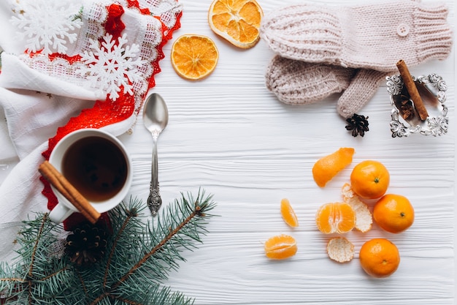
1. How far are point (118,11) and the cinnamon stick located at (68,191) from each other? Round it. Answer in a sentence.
The distance from point (118,11) to the cinnamon stick located at (68,191) is 21 centimeters.
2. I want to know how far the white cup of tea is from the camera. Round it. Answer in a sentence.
The white cup of tea appears at a camera distance of 67 centimeters.
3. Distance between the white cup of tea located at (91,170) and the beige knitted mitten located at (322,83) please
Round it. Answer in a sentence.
The white cup of tea located at (91,170) and the beige knitted mitten located at (322,83) are 28 centimeters apart.
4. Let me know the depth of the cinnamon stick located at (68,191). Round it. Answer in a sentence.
Along the camera's viewing axis, the cinnamon stick located at (68,191) is 62 centimeters out.
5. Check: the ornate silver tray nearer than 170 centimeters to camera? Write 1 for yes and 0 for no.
1
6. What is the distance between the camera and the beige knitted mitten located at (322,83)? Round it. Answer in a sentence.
The beige knitted mitten located at (322,83) appears at a camera distance of 73 centimeters.
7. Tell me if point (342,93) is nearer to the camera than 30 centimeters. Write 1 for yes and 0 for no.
0
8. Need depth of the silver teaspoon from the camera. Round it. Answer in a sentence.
The camera is separated from the silver teaspoon by 72 centimeters.
